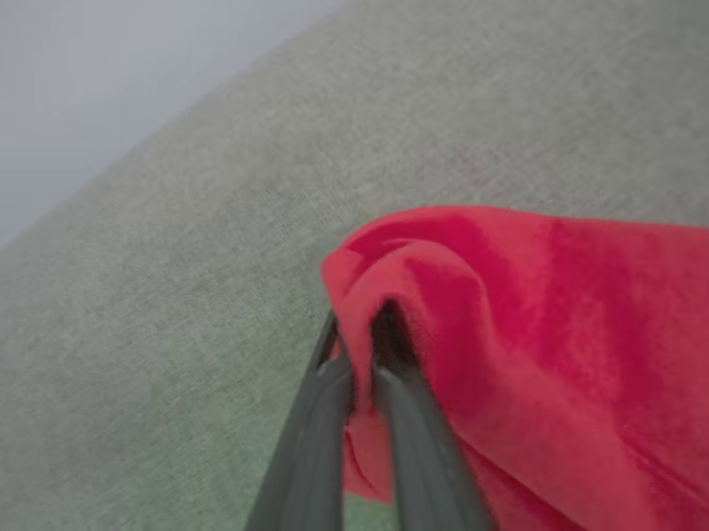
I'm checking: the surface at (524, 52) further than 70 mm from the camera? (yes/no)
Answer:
Yes
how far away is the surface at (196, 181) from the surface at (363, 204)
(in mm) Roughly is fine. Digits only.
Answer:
89
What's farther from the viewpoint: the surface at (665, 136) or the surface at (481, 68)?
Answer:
surface at (481, 68)
